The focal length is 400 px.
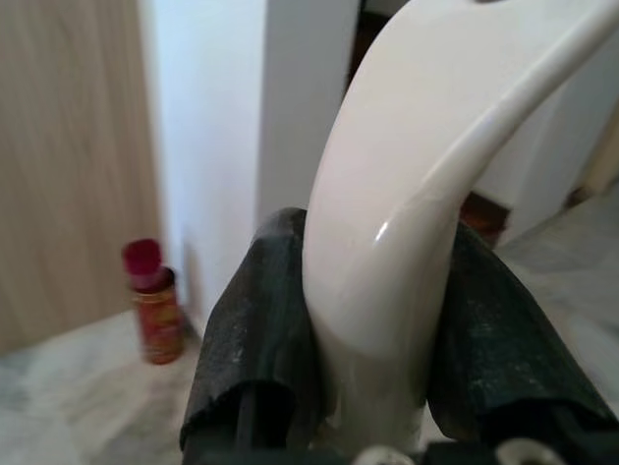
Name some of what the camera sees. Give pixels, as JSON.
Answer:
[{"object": "dustpan handle", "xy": [427, 145]}]

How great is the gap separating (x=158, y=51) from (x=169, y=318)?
1.857ft

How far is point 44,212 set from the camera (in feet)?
2.830

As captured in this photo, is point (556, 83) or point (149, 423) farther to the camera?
point (149, 423)

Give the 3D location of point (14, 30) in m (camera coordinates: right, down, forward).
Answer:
(-0.549, -0.375, 0.746)

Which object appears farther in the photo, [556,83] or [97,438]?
[97,438]

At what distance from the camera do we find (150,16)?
0.762 meters

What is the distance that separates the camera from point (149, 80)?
83.0 cm

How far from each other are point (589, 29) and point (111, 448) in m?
0.997

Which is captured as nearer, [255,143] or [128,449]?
[255,143]

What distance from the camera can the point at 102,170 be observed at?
89.2 centimetres

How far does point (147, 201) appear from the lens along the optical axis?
3.265 feet

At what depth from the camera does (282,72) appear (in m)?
0.507

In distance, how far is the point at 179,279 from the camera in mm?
1016

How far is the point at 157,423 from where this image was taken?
0.869 meters

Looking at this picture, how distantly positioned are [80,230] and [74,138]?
0.217 meters

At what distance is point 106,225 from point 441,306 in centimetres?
103.1

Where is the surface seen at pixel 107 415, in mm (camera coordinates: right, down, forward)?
(-439, 397, 872)
